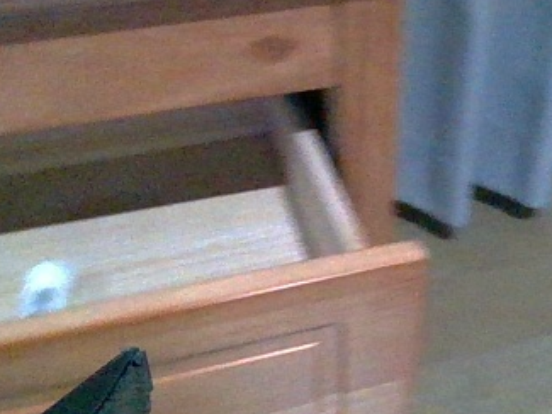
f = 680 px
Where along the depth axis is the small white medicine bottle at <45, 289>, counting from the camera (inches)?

17.4 in

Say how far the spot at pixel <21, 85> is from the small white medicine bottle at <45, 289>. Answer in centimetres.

13.5 cm

